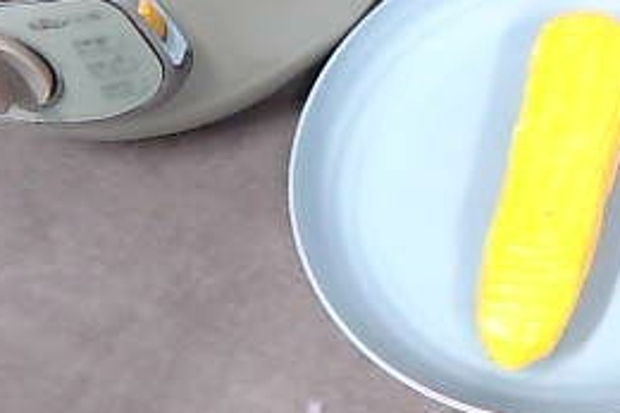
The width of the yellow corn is 34 mm.
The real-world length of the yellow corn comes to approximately 128 mm.
